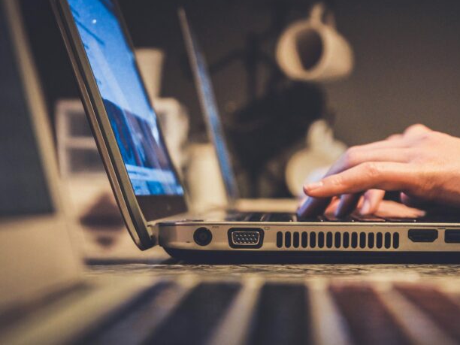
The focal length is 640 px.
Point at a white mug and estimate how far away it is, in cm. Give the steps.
Position in the image: (314, 49)
Opposite edges: (281, 35), (352, 65)
Size in pixels = sqrt((352 - 281)^2 + (65 - 35)^2) = 77 px
Actual size ≈ 10.9 cm
Depth = focal length * actual size / size in pixels = 640 * 10.9 / 77 = 90.6 cm
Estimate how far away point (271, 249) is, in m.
0.288
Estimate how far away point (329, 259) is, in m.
0.298
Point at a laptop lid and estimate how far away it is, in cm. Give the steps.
Position in the image: (209, 107)
Opposite edges: (182, 7), (233, 203)
Size in pixels = sqrt((233 - 182)^2 + (203 - 7)^2) = 203 px
Actual size ≈ 22.5 cm
Depth = focal length * actual size / size in pixels = 640 * 22.5 / 203 = 70.9 cm
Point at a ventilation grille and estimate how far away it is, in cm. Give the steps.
Position in the image: (338, 240)
Opposite edges: (276, 240), (398, 240)
Size in pixels = 398 - 276 = 122 px
Actual size ≈ 5.5 cm
Depth = focal length * actual size / size in pixels = 640 * 5.5 / 122 = 28.9 cm
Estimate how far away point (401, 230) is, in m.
0.290
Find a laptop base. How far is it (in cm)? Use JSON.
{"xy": [351, 257], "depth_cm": 29.5}
